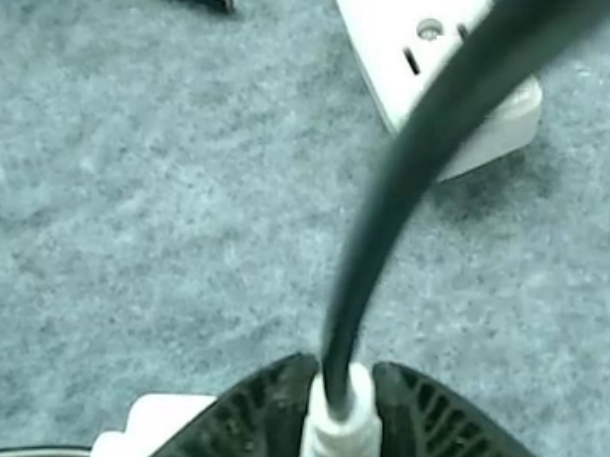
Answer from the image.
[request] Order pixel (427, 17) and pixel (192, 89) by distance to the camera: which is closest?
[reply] Pixel (427, 17)
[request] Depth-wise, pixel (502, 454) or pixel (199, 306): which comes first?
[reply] Pixel (502, 454)
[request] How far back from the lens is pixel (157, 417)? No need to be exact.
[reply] About 14 cm
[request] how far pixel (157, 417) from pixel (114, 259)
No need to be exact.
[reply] About 4 cm
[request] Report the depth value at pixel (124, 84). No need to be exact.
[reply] About 17 cm
